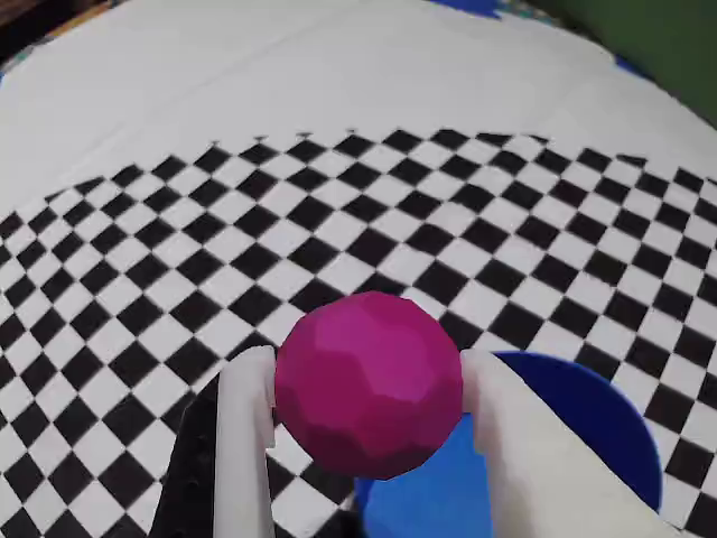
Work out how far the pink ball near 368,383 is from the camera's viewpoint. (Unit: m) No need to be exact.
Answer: 0.10 m
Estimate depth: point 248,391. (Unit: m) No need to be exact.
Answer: 0.11 m
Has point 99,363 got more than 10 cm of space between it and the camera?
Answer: yep
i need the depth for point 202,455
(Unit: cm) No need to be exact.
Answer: 9 cm
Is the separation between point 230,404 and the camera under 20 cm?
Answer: yep
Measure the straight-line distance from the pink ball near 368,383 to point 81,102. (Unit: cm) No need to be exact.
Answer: 42 cm
